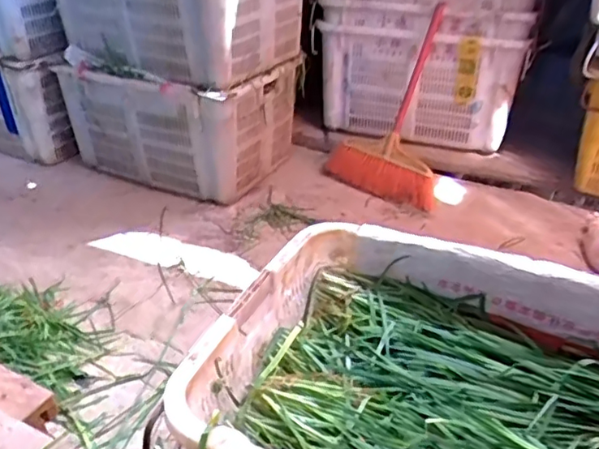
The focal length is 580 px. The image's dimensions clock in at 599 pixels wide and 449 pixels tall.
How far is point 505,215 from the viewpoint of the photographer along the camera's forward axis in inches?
63.90

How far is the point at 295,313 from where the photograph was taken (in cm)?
92.8

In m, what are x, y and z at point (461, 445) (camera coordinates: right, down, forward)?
(0.176, 0.241, 0.627)

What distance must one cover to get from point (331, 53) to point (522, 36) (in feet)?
1.791

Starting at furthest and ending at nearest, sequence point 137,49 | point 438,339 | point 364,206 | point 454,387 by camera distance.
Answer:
point 364,206 → point 137,49 → point 438,339 → point 454,387

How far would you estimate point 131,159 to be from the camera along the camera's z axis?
65.64 inches

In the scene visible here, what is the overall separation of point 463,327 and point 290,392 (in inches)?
11.17

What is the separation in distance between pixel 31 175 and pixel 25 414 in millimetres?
1184

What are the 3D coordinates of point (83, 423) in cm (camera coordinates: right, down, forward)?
(-38.1, 35.1, 101.4)

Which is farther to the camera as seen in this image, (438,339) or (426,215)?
(426,215)

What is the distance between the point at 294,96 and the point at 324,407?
118.6cm

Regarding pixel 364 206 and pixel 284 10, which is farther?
pixel 364 206

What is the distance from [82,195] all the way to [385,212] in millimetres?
875

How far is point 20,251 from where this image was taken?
4.873 feet

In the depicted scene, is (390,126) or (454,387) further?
(390,126)

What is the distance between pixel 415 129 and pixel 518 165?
12.93 inches

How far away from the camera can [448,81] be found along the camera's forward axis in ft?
5.791

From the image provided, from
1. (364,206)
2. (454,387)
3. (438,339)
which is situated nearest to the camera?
(454,387)

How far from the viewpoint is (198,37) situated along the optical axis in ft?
4.467

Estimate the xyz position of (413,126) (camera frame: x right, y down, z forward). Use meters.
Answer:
(0.357, -0.306, 1.802)

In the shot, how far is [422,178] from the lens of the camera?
1.614 meters

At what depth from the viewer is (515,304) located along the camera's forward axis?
0.858 m

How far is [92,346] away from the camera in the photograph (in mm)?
1166
